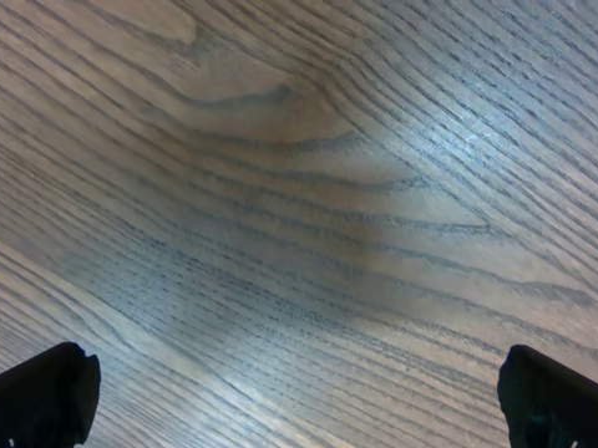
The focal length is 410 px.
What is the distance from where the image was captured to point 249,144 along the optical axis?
15.5cm

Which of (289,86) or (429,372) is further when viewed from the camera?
(429,372)

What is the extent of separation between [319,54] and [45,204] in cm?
12.8

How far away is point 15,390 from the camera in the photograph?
0.074 m

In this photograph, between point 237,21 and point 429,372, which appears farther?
point 429,372

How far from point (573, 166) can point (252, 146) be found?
4.73 inches

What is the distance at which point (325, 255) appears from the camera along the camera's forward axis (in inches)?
6.56

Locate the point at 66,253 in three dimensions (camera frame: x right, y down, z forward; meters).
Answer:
(-0.101, 0.013, 0.172)

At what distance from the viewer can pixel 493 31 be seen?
5.55 inches

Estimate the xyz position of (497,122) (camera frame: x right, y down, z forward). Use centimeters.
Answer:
(7.2, -3.7, 14.9)

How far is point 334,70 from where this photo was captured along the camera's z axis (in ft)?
0.481

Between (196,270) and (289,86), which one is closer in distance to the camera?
(289,86)

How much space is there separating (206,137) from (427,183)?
3.43 inches

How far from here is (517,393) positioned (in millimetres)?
86

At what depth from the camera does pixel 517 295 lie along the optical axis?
16.8cm

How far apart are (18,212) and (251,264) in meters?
0.102

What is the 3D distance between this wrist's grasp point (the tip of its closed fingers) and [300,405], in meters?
0.106

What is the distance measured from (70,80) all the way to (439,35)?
0.138 meters

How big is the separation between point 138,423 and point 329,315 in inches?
4.39

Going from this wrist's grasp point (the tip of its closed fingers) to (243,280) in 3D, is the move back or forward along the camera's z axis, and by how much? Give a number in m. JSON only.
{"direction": "forward", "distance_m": 0.076}

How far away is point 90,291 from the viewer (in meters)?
0.176

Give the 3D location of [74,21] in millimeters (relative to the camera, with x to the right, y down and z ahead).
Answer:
(-83, -75, 146)

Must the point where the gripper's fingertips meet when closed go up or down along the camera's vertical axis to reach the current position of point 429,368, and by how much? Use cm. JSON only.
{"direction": "down", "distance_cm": 3.0}

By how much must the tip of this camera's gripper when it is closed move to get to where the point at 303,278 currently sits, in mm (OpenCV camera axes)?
(6, -11, 75)

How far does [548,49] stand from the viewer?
5.58 inches
